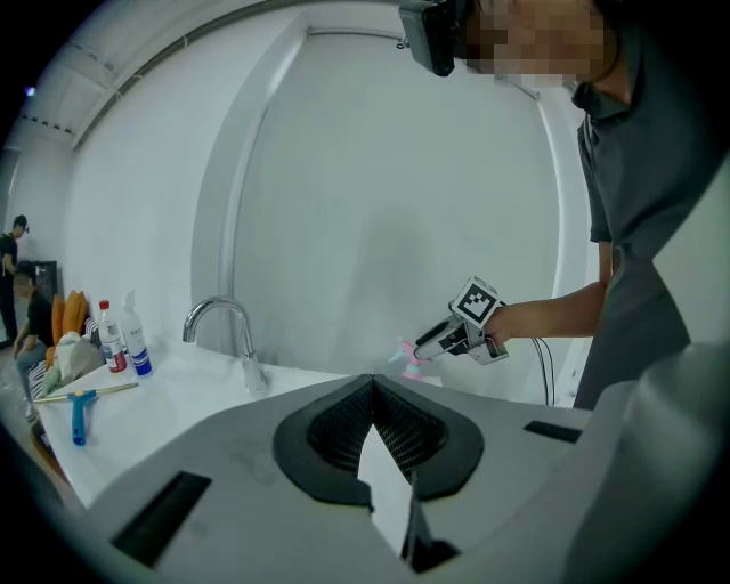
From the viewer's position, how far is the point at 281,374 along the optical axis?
1.354ft

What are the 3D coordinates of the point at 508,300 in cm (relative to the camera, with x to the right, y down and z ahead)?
(63.9, 3.8, 66.0)

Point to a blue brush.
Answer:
(78, 414)

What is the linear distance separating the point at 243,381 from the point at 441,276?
0.717 metres

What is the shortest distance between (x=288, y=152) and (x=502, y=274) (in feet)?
3.293

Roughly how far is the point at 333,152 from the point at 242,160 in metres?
0.357

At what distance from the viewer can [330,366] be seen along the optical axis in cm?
63.7

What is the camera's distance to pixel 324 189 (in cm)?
54.6

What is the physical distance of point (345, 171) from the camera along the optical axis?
0.542m

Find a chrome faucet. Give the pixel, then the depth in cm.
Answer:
[253,372], 33.0 cm

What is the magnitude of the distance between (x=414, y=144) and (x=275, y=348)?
96.9 cm

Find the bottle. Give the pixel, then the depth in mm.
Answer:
(408, 355), 384 mm

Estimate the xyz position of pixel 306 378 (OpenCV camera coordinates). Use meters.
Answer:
(-0.165, 0.231, 0.421)

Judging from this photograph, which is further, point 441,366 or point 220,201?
point 441,366

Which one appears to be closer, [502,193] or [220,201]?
[220,201]

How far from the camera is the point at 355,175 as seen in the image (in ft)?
1.792

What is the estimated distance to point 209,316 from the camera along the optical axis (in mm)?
458

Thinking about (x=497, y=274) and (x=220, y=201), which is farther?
(x=497, y=274)

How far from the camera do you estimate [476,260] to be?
621 mm

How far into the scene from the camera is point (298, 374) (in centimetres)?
42.4
